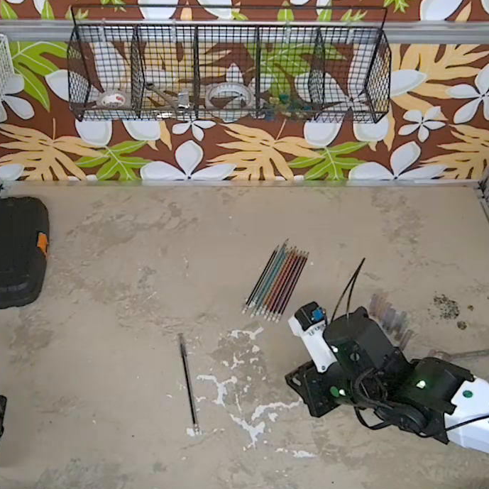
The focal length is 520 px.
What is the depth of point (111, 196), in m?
1.220
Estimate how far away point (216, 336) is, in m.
0.981
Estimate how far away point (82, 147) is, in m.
1.190
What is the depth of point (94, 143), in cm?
118.4
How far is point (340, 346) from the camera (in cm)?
63.0
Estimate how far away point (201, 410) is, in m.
0.896
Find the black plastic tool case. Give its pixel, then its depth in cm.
(6, 257), 101.9 cm
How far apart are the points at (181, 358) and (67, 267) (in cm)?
32.3
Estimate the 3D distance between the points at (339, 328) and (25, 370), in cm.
59.4
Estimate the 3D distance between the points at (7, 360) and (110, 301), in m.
0.214
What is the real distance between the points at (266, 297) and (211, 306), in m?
0.110
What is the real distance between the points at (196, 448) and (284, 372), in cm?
20.5
